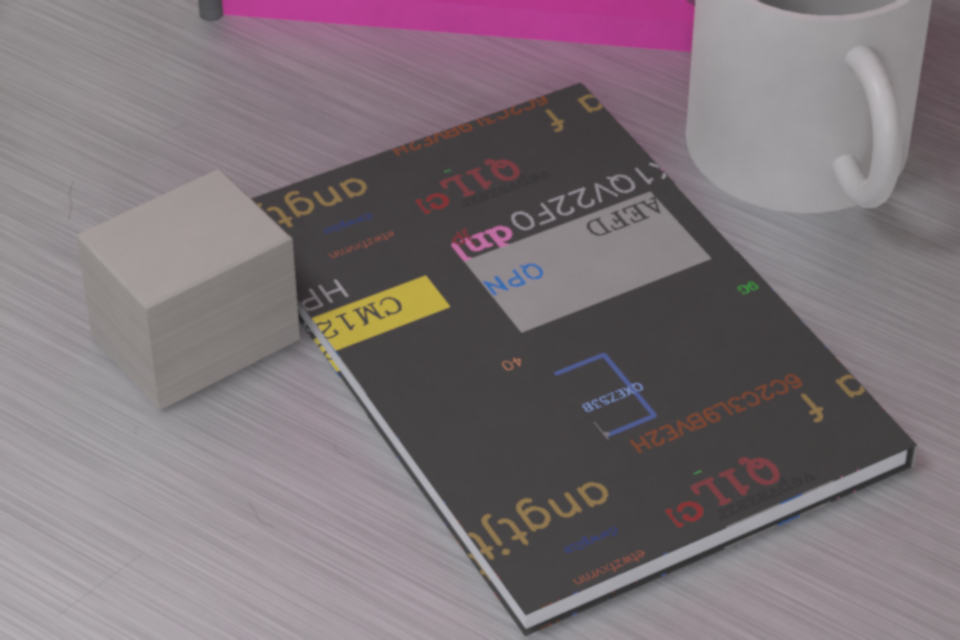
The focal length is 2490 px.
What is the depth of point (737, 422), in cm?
83.7
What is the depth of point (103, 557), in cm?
81.0
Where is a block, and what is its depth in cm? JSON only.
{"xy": [189, 287], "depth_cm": 82.9}
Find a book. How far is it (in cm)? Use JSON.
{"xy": [571, 355], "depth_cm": 86.0}
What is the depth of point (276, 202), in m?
0.918
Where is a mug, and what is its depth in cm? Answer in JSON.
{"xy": [805, 98], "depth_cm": 89.2}
